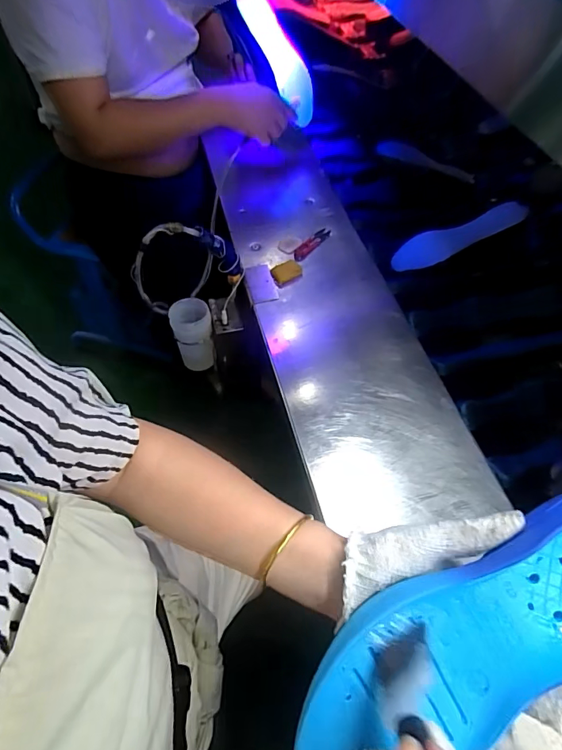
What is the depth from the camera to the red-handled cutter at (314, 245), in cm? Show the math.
Edge pixels: (295, 260), (329, 229)
Real size across the line of sight ≈ 8.7 cm
Apparent size = sqrt((329 - 295)^2 + (260 - 229)^2) = 46 px
Focal length ≈ 430 px
Depth = focal length * real size / apparent size = 430 * 8.7 / 46 = 81.3 cm
